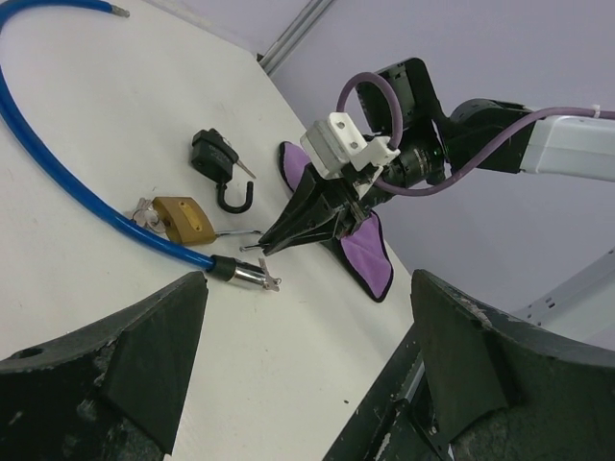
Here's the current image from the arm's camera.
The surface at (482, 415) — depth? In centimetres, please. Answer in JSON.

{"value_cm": 8.7}

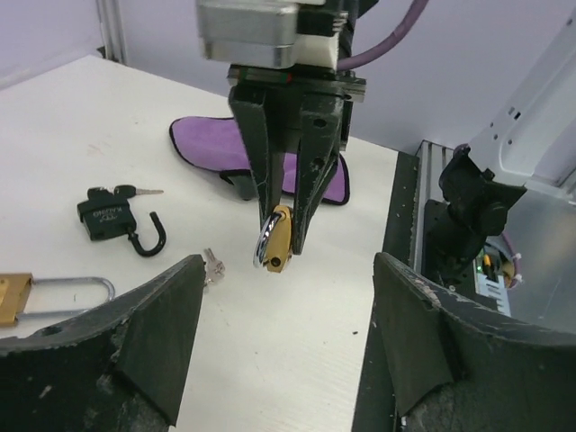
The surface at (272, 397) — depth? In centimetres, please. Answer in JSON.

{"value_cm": 32.8}

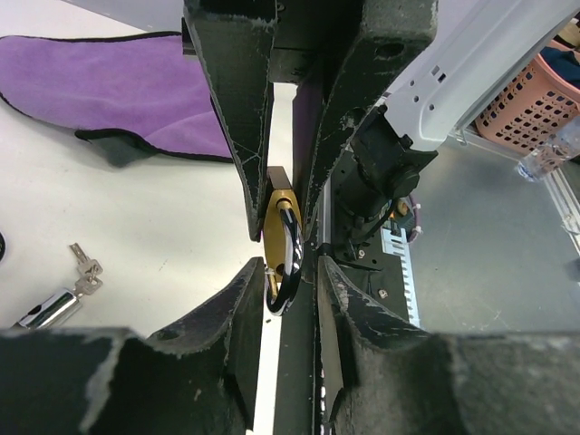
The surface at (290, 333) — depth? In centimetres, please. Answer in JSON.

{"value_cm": 37.9}

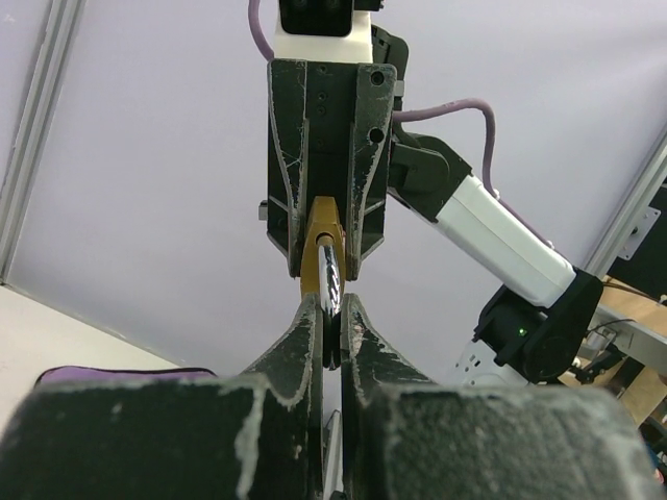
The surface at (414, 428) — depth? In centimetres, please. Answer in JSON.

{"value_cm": 3.2}

